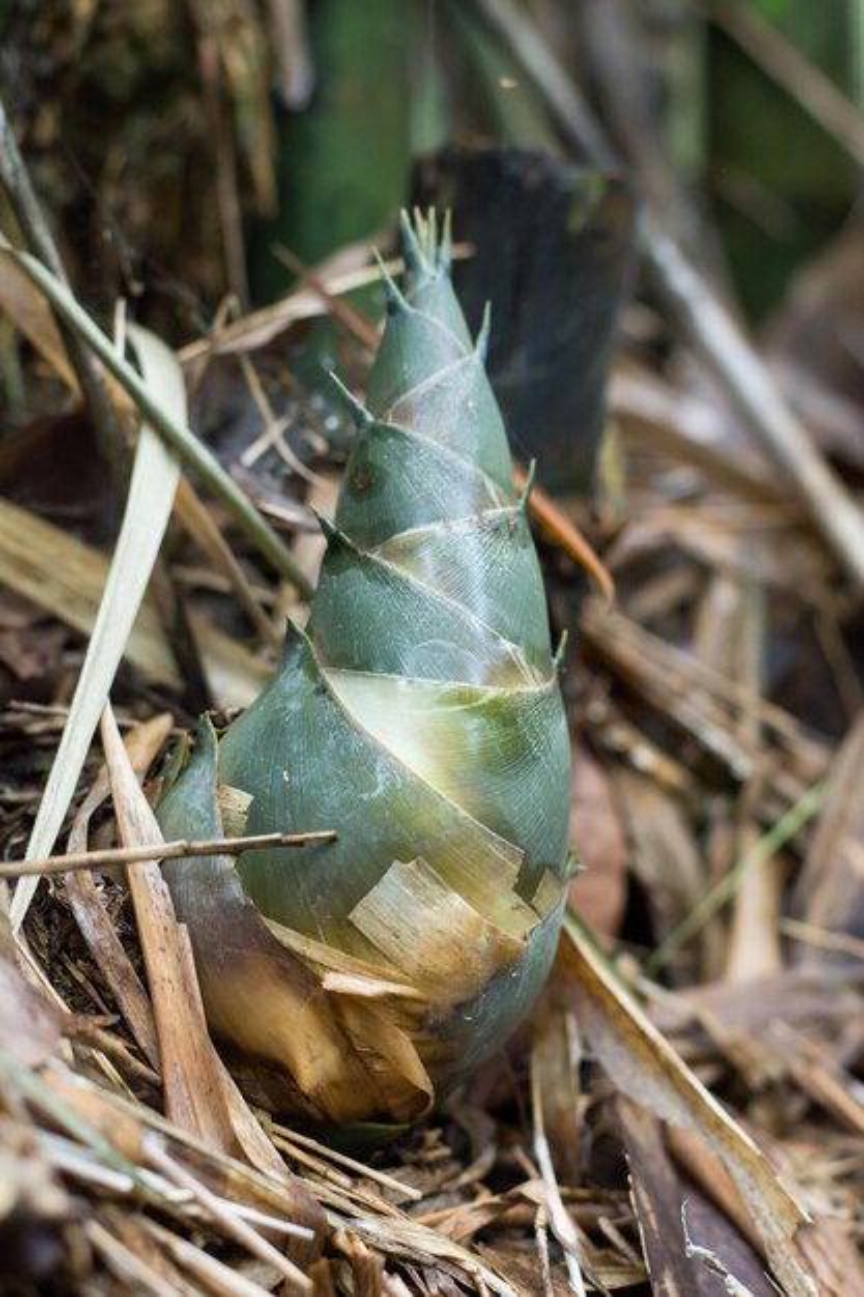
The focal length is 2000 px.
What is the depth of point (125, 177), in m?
0.70
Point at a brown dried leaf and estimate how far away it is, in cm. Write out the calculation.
Position in the image: (181, 997)
Endpoints: (106, 711), (301, 1217)
Size in pixels = √((301 − 106)² + (1217 − 711)²) = 542 px
Real size ≈ 11.7 cm
Depth = focal length × real size / size in pixels = 2000 × 11.7 / 542 = 43.2 cm
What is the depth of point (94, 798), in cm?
47.2
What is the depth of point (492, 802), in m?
0.43
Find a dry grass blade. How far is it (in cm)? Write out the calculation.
Position in the image: (114, 601)
Endpoints: (19, 925), (173, 357)
Size in pixels = √((173 − 19)² + (925 − 357)²) = 589 px
Real size ≈ 14.5 cm
Depth = focal length × real size / size in pixels = 2000 × 14.5 / 589 = 49.2 cm
